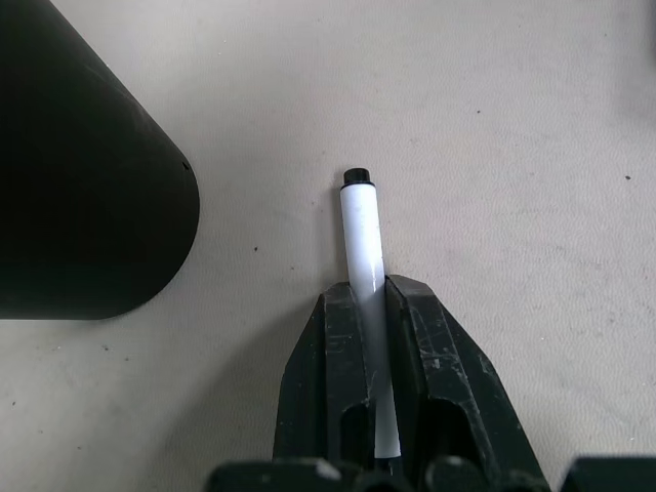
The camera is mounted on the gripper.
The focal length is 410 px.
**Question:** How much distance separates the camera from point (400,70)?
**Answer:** 0.125 m

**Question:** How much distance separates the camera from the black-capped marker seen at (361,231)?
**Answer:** 0.107 m

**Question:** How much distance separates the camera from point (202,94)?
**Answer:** 0.133 m

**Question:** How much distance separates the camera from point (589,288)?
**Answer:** 0.101 m

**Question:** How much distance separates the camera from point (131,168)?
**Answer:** 0.090 m

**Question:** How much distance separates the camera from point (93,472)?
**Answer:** 0.101 m

